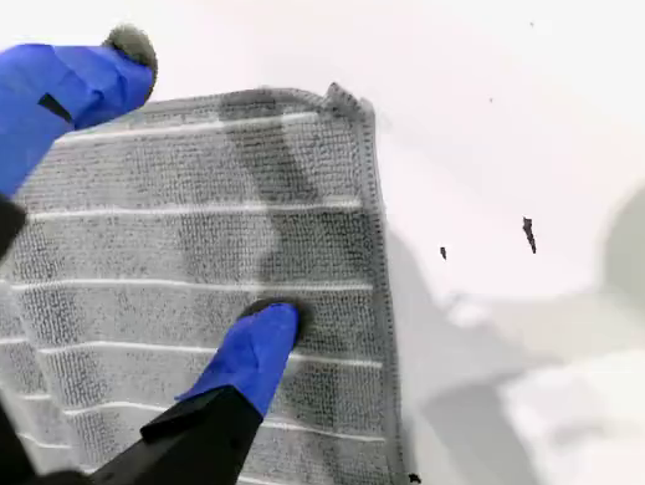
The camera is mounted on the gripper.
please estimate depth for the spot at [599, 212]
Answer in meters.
I'd say 0.125m.

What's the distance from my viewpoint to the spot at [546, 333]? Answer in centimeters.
It's 14.0cm away.

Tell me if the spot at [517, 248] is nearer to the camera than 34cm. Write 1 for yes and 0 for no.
1

